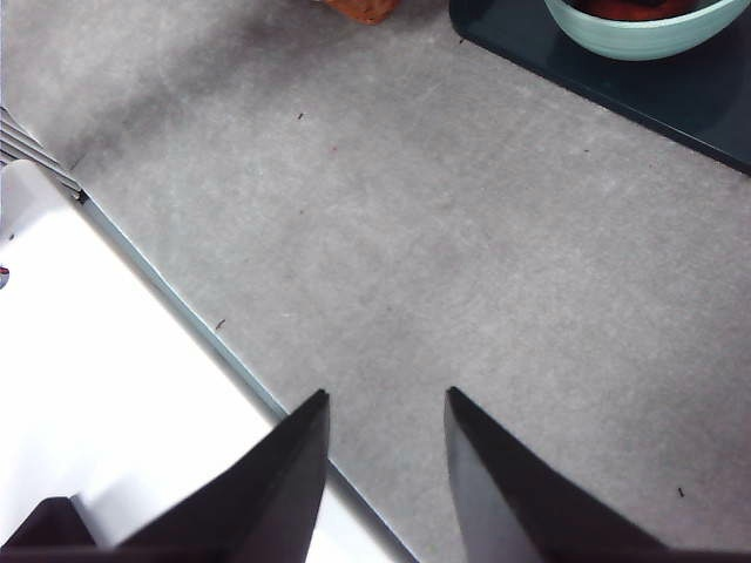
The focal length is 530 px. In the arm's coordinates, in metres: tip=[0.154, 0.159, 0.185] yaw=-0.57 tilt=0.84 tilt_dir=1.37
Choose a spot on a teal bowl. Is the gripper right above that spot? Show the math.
Teal bowl: pixel (653, 40)
Where the gripper would land: (507, 459)
Error right in the image ~ 0.094 m
Error up in the image ~ 0.187 m
Image right, in the arm's axes = (cos(yaw), sin(yaw)) = (cos(-0.57), sin(-0.57)) = (0.842, -0.540)
Image up, in the arm's axes = (-sin(yaw), cos(yaw)) = (0.540, 0.842)
Move = error right * image right + error up * image up = 0.094 * (0.842, -0.540) + 0.187 * (0.540, 0.842) = (0.180, 0.107) m
Target = tip + move = (0.154, 0.159) + (0.180, 0.107) = (0.334, 0.266) m
Distance to move = sqrt(0.180**2 + 0.107**2) = 0.209 m
Lined up (within 0.02 m)? 0.209 >= 0.02, so no
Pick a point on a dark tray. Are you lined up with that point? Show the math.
Dark tray: pixel (692, 96)
Where the gripper would land: (507, 459)
Error right in the image ~ 0.115 m
Error up in the image ~ 0.183 m
Image right, in the arm's axes = (cos(yaw), sin(yaw)) = (cos(-0.57), sin(-0.57)) = (0.842, -0.540)
Image up, in the arm's axes = (-sin(yaw), cos(yaw)) = (0.540, 0.842)
Move = error right * image right + error up * image up = 0.115 * (0.842, -0.540) + 0.183 * (0.540, 0.842) = (0.196, 0.092) m
Target = tip + move = (0.154, 0.159) + (0.196, 0.092) = (0.350, 0.251) m
Distance to move = sqrt(0.196**2 + 0.092**2) = 0.217 m
Lined up (within 0.02 m)? 0.217 >= 0.02, so no
